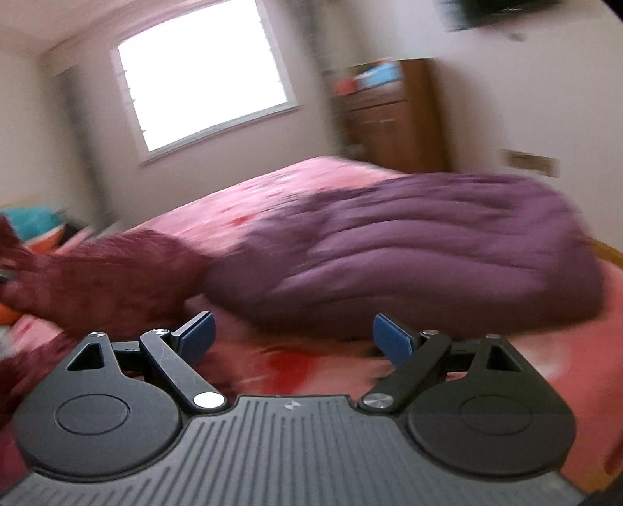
From the surface at [155, 97] to the surface at [81, 121] it is 0.77 m.
From the surface at [490, 67] to the surface at [299, 137] it is 1.70 m.
From the surface at [302, 295] to the surface at [374, 127] it is 1.86 m.
The range from the camera to the surface at [490, 88] is 0.98 m.
From the lens, the surface at [155, 97] is about 2.03 m away.
The surface at [374, 127] is at a depth of 1.79 m.
In this image, the depth of the surface at [302, 295] is roughly 0.25 m.
